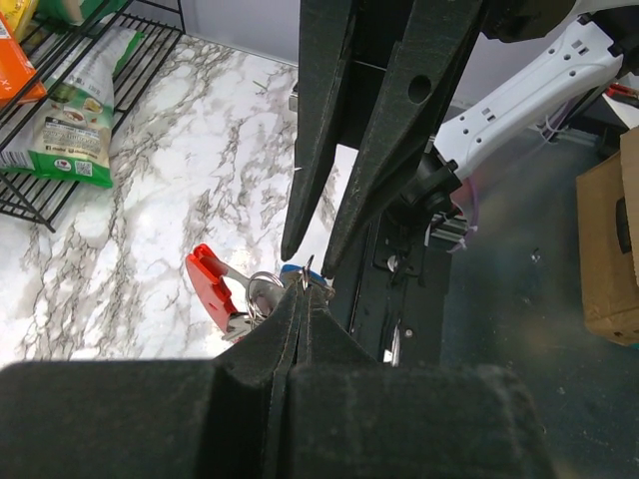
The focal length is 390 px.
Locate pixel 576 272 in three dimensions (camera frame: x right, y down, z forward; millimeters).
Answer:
(395, 45, 602)

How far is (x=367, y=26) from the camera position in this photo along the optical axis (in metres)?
0.156

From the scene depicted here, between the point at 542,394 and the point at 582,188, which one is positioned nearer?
the point at 542,394

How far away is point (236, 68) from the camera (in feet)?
2.235

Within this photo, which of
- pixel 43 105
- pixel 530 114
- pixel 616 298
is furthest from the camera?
pixel 616 298

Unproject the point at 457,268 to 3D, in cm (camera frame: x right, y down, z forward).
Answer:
(20.0, 3.6, 57.5)

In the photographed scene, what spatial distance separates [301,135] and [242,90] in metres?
0.566

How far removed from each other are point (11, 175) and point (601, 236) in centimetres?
83.1

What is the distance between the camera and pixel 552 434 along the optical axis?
0.492 meters

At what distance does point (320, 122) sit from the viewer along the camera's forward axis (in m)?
0.153

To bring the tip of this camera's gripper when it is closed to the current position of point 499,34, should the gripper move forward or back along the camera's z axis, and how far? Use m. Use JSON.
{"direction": "forward", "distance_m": 0.094}

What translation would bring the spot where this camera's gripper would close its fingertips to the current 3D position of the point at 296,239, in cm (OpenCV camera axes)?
(-0.5, -2.1, 1.5)

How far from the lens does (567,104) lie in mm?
686

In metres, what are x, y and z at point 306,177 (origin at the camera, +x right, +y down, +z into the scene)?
(-0.006, -0.027, 0.157)

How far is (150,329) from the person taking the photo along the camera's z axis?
0.473 metres

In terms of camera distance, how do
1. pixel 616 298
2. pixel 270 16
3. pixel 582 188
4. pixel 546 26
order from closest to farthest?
1. pixel 546 26
2. pixel 616 298
3. pixel 582 188
4. pixel 270 16

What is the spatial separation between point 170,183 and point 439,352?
443mm

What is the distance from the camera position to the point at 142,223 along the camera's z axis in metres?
0.530

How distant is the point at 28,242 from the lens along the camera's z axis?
0.495 m

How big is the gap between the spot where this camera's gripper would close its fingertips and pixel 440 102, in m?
0.090

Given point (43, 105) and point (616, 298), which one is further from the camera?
point (616, 298)

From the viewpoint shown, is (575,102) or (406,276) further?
(575,102)

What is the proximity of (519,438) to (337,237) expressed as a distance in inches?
5.02

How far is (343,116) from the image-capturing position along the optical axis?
7.51 inches

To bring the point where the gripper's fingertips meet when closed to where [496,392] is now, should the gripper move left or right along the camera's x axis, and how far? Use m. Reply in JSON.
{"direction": "right", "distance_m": 0.021}

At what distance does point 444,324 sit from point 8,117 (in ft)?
1.882

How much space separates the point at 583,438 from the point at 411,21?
57.5 cm
